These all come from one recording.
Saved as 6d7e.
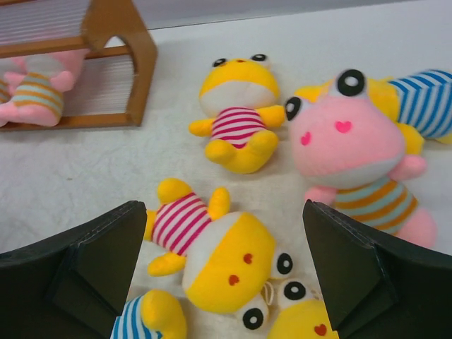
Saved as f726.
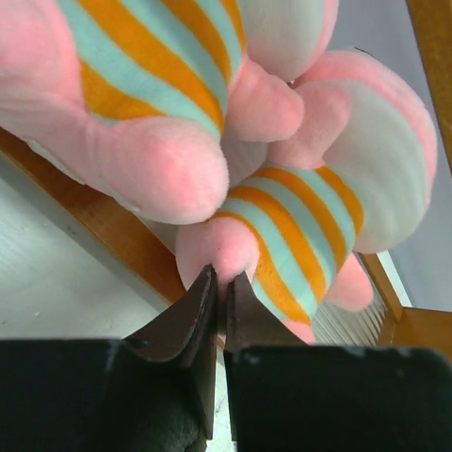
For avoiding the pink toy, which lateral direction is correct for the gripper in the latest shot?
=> right
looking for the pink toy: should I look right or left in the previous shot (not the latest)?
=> right
